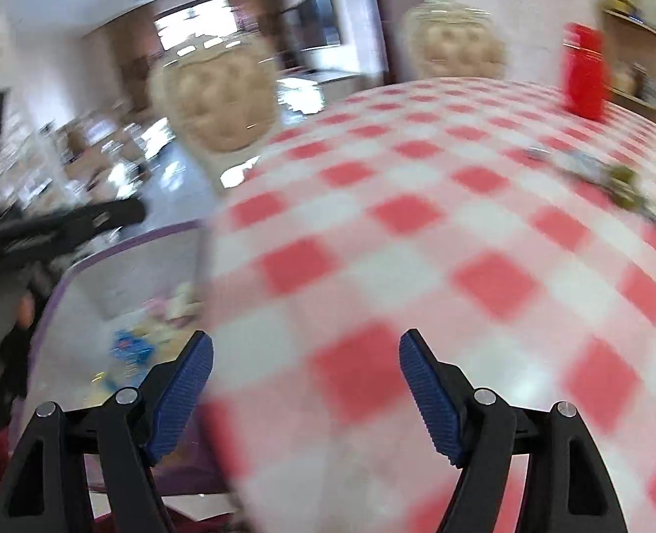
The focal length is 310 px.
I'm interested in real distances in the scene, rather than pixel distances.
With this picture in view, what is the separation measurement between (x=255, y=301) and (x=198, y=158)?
89.4 cm

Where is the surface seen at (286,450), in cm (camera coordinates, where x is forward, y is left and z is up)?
(14.0, 2.0, -9.8)

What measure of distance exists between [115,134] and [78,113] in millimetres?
1255

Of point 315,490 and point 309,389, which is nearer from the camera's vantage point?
point 315,490

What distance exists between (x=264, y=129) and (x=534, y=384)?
1.181 metres

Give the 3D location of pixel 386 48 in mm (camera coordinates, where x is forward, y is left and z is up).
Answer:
(2109, -543, 1862)

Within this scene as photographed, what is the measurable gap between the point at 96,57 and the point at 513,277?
5.560 metres

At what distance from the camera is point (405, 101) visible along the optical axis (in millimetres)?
577

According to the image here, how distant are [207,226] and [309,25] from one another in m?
4.043

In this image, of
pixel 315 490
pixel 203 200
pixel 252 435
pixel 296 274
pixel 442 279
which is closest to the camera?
pixel 315 490

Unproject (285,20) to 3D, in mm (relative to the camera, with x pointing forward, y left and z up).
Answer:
(3648, 604, 3885)

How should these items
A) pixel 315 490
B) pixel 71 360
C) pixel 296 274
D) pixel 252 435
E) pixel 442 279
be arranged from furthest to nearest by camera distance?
1. pixel 71 360
2. pixel 296 274
3. pixel 442 279
4. pixel 252 435
5. pixel 315 490

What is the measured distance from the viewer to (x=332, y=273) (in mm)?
234

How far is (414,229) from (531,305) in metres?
0.120

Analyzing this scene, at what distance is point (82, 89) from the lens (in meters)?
2.663

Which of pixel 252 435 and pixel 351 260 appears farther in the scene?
pixel 351 260

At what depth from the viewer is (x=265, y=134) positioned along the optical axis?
3.614ft

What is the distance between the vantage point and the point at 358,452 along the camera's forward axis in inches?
5.30

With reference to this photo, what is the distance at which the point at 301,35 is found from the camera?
11.177 feet

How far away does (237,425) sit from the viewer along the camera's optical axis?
15.4 cm

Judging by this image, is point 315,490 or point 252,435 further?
point 252,435

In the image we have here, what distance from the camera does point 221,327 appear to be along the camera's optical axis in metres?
0.211

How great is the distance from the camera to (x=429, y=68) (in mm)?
1054
